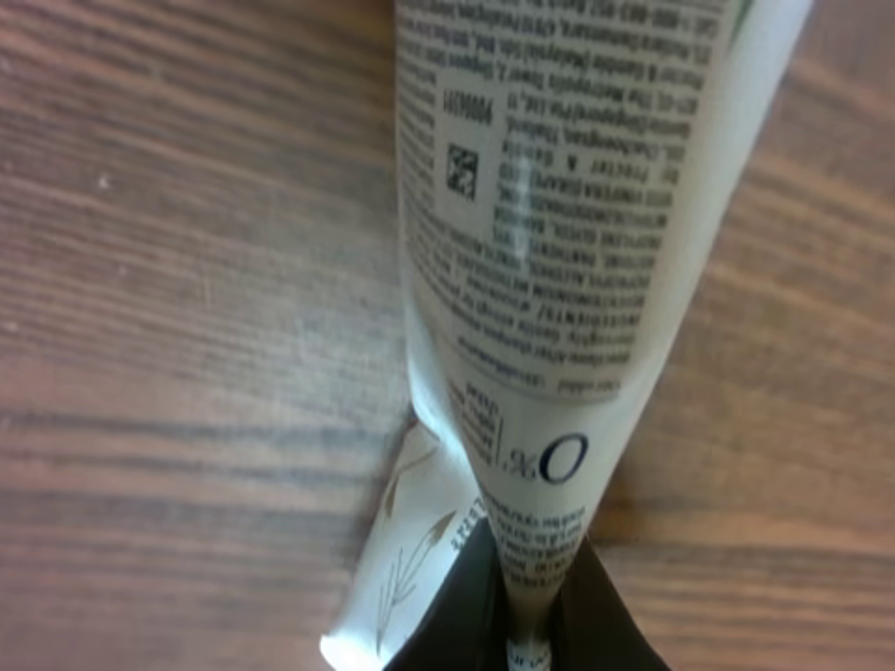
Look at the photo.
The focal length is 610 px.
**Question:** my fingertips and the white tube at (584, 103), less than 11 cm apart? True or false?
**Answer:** true

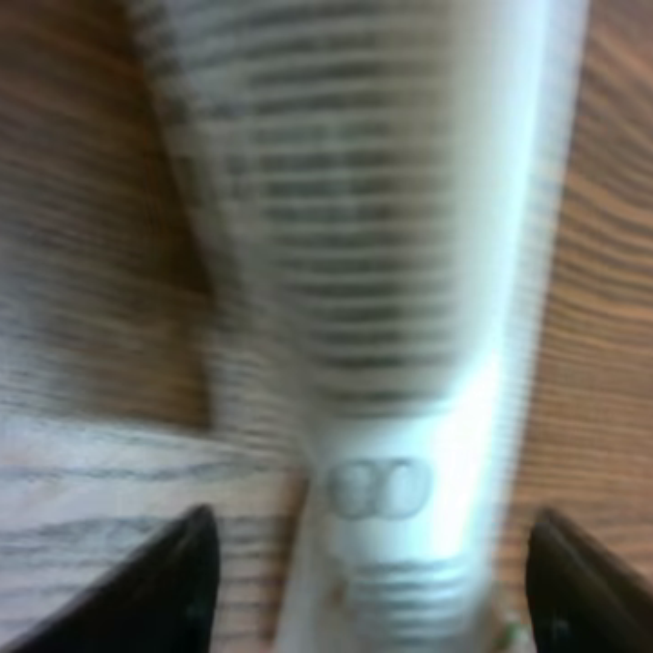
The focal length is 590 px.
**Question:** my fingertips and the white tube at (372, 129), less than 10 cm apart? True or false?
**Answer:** true

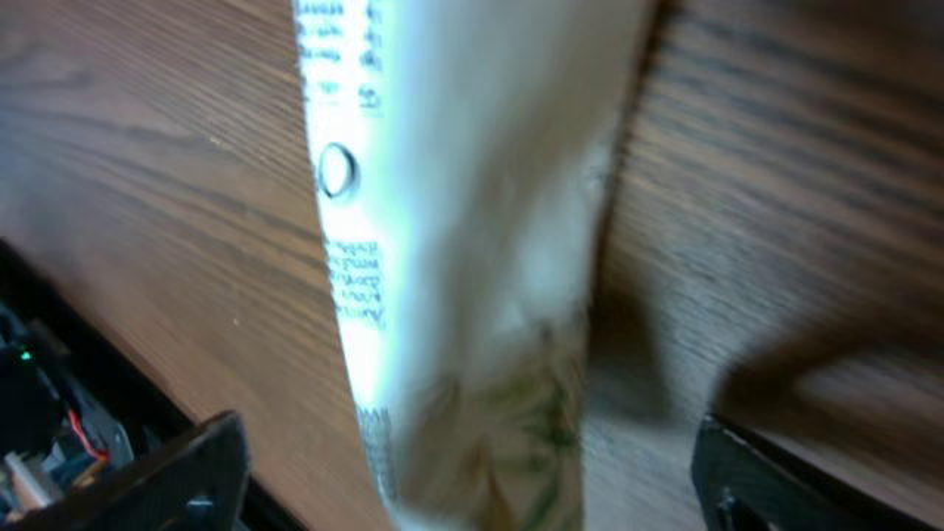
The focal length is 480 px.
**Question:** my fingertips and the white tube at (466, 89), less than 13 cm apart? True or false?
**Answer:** true

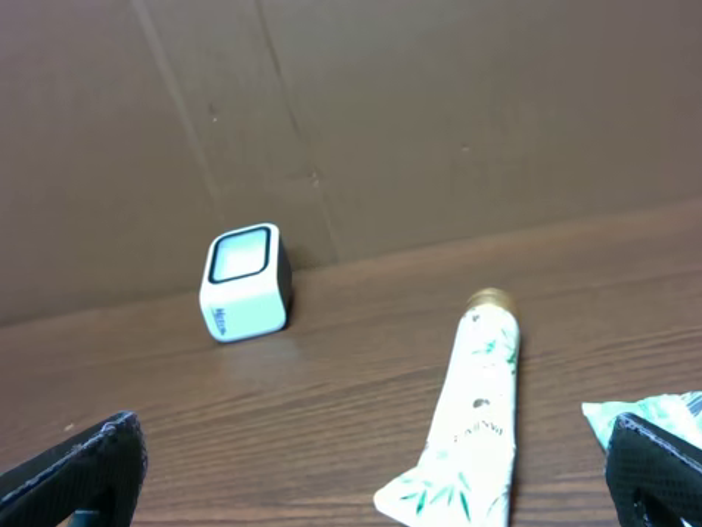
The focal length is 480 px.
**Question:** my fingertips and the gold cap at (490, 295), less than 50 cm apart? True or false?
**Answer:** true

